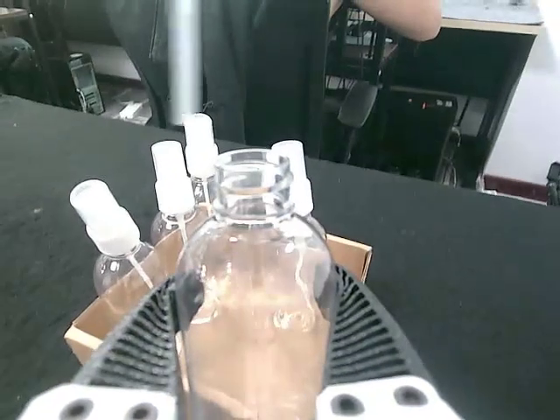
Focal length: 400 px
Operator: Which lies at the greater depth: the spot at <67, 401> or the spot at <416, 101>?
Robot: the spot at <416, 101>
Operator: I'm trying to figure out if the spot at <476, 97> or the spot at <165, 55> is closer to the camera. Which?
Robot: the spot at <165, 55>
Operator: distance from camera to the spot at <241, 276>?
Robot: 0.104 metres
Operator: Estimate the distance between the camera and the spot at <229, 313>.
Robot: 0.105 metres
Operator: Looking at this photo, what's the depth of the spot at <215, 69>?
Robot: 0.620 metres
